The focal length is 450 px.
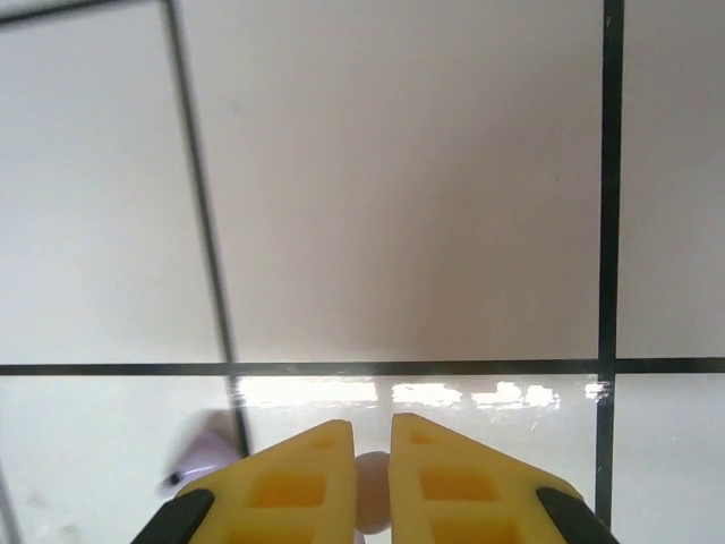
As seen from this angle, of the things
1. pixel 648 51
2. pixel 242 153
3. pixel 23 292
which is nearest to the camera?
pixel 648 51

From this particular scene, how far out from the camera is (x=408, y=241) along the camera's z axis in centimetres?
11.0

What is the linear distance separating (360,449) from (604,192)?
0.091 metres

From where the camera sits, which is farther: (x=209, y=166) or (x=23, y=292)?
(x=23, y=292)

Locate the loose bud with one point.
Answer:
(204, 467)

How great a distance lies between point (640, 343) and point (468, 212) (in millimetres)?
51

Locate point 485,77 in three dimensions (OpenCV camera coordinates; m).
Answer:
(0.027, -0.044, 0.099)

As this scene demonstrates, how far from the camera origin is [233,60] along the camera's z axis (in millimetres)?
108

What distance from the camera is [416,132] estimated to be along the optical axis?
104 millimetres

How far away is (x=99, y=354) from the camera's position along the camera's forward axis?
5.38 inches

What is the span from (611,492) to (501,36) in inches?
4.53

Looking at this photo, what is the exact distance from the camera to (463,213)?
0.349ft

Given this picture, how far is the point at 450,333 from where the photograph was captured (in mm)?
114

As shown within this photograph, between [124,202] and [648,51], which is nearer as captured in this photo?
[648,51]

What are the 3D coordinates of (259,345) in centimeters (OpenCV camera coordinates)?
(-2.9, 1.9, 12.5)

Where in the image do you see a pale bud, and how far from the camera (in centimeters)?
(372, 504), 9.0 centimeters

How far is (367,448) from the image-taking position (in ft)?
0.414

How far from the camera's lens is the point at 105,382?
5.46 inches
